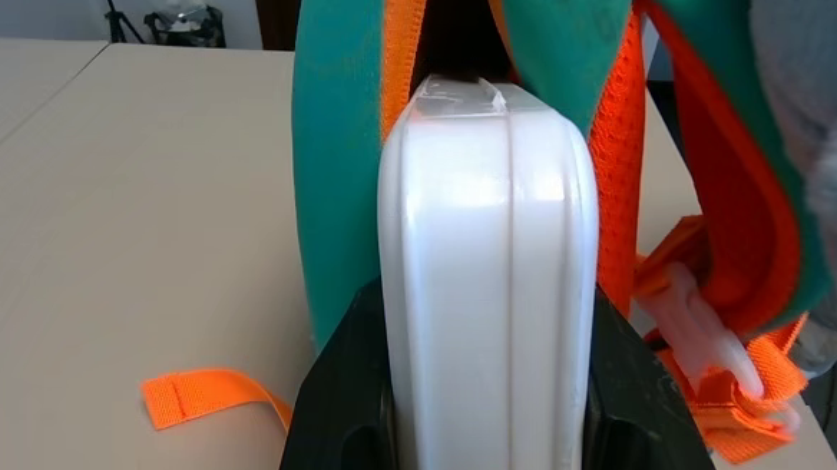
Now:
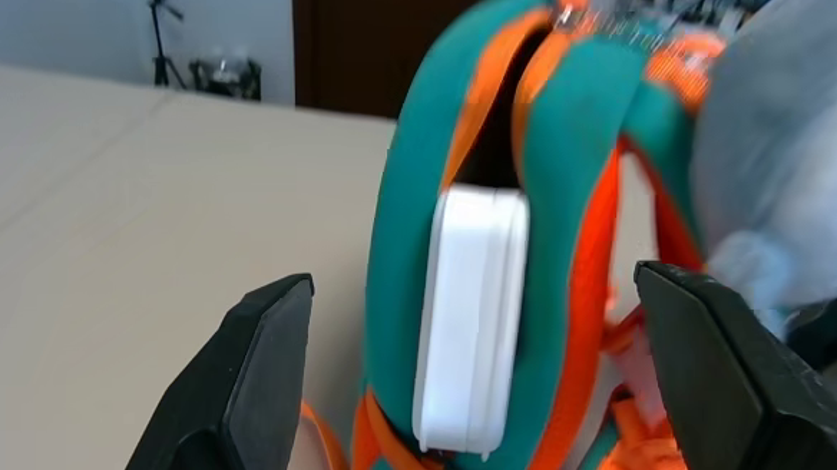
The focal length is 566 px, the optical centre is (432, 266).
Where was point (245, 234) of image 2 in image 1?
[202, 195]
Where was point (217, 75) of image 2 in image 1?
[176, 26]
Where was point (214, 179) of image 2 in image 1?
[163, 137]
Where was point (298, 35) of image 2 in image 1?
out of view
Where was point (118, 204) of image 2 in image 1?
[55, 175]
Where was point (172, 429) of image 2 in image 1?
on the gripper
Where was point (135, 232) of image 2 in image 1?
[76, 205]
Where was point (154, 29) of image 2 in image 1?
out of view
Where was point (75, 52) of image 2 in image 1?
[17, 14]
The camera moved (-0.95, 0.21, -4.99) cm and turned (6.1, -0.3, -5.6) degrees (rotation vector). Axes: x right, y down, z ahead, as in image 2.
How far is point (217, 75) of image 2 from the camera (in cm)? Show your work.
Same point in image 1: (176, 26)
Lens distortion: small
Corrected for the turn = (176, 26) rotated by (-6.1, 0.3, 5.6) degrees = (210, 72)
Parallax in x = 210 - 217 = -7 px, too small to triangulate
Estimated depth ≈ 217.1 cm
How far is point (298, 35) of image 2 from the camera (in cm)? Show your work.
Same point in image 1: out of view, so can't triangulate
Estimated depth ≈ 220.9 cm
